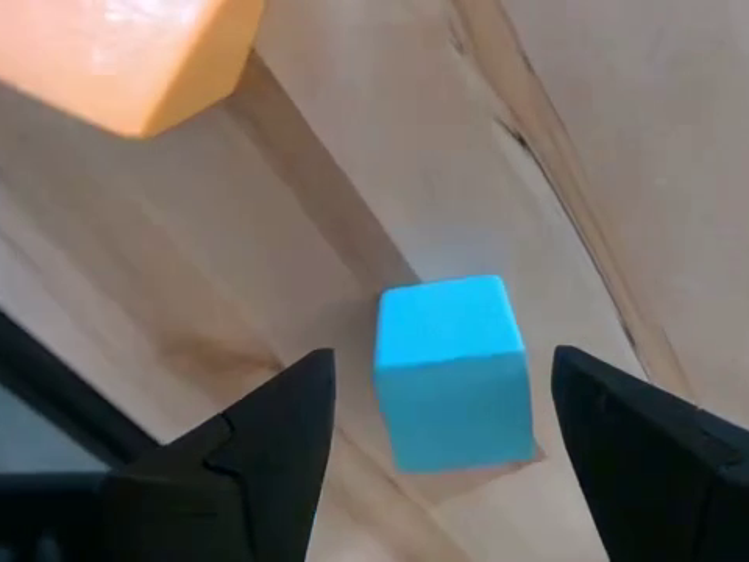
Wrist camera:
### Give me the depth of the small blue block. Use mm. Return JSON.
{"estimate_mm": 96}

